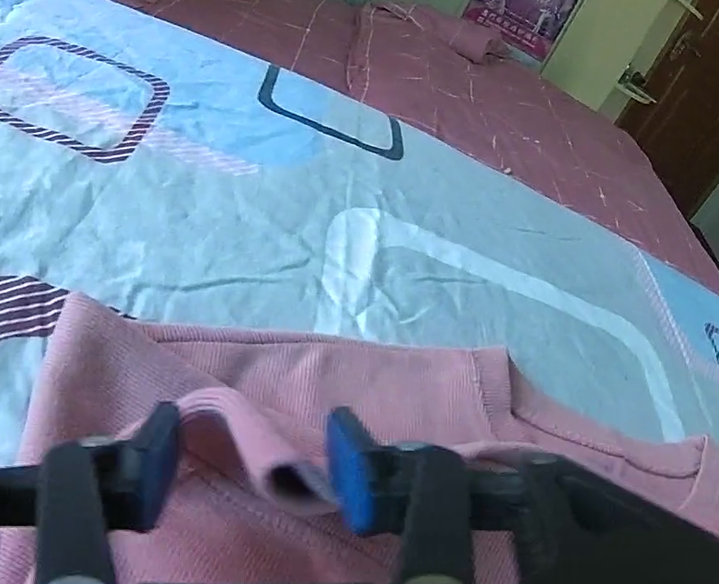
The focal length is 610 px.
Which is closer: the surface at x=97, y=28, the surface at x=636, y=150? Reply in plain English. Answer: Of the surface at x=636, y=150 and the surface at x=97, y=28, the one nearer the lens is the surface at x=97, y=28.
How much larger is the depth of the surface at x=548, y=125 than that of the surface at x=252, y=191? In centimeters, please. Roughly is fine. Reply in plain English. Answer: Relative to the surface at x=252, y=191, the surface at x=548, y=125 is further back by 114 centimetres.
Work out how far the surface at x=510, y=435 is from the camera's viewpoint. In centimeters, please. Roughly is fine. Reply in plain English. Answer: From the viewpoint of this photo, the surface at x=510, y=435 is 26 centimetres away.
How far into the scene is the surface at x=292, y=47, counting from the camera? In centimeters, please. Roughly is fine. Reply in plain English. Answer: The surface at x=292, y=47 appears at a camera distance of 122 centimetres.
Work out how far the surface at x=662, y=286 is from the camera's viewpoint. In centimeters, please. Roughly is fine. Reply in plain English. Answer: From where the picture was taken, the surface at x=662, y=286 is about 48 centimetres away.
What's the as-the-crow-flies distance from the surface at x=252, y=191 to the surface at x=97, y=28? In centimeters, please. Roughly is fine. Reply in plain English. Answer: The vector from the surface at x=252, y=191 to the surface at x=97, y=28 has a length of 18 centimetres.
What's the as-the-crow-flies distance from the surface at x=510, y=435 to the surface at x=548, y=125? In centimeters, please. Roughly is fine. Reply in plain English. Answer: The surface at x=510, y=435 and the surface at x=548, y=125 are 135 centimetres apart.
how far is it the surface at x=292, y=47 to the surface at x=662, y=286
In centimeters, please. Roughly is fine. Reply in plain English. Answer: As the crow flies, the surface at x=292, y=47 to the surface at x=662, y=286 is 99 centimetres.
